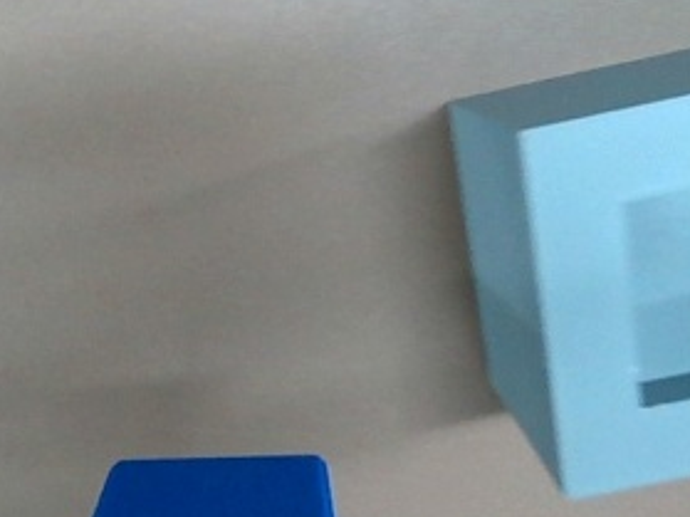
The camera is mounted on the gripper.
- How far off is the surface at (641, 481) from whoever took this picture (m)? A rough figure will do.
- That's 0.23m.
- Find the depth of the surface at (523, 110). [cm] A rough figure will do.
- Around 24cm.
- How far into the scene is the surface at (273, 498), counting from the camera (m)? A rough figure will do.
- 0.17m, roughly.
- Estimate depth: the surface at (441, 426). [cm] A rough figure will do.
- 31cm or so.
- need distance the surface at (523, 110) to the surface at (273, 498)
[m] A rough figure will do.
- Roughly 0.12m in a straight line.
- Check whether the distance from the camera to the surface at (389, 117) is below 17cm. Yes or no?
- no
